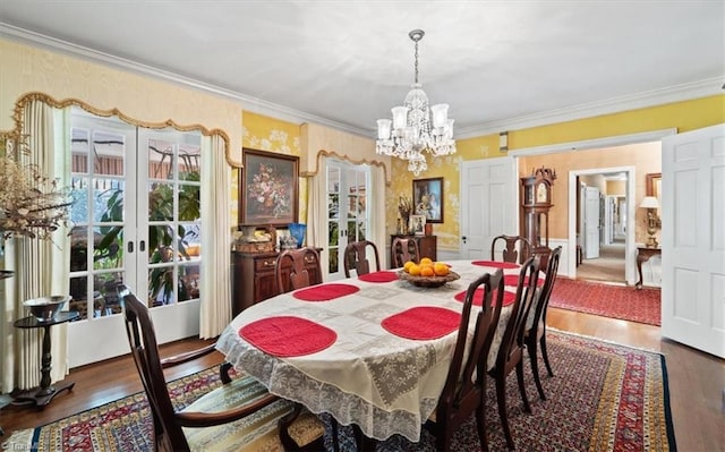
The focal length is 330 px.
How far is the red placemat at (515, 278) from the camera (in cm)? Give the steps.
Edges: (504, 280), (543, 280)
Real size: about 29.7 cm
Size in pixels = 543 - 504 = 39 px
Depth = focal length * real size / size in pixels = 330 * 29.7 / 39 = 251.3 cm
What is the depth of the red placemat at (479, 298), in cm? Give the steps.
Edges: (455, 295), (514, 298)
Real size: about 36.0 cm
Size in pixels = sqrt((514 - 455)^2 + (298 - 295)^2) = 59 px
Depth = focal length * real size / size in pixels = 330 * 36.0 / 59 = 201.4 cm
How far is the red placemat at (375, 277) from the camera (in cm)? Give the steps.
Edges: (358, 277), (398, 277)
Real size: about 31.8 cm
Size in pixels = 398 - 358 = 40 px
Depth = focal length * real size / size in pixels = 330 * 31.8 / 40 = 262.4 cm
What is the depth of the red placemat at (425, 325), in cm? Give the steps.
Edges: (380, 323), (459, 323)
Real size: about 37.2 cm
Size in pixels = 459 - 380 = 79 px
Depth = focal length * real size / size in pixels = 330 * 37.2 / 79 = 155.4 cm
